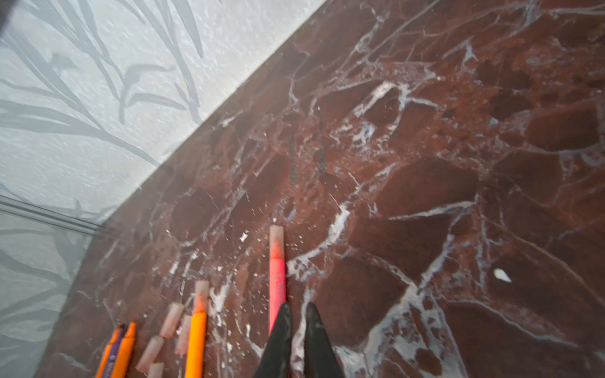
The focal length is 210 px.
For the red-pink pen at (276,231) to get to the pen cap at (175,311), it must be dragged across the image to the left.
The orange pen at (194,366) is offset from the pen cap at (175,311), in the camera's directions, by 5.3 cm right, 2.1 cm down and 6.1 cm back.
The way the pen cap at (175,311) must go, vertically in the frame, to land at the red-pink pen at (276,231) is up.
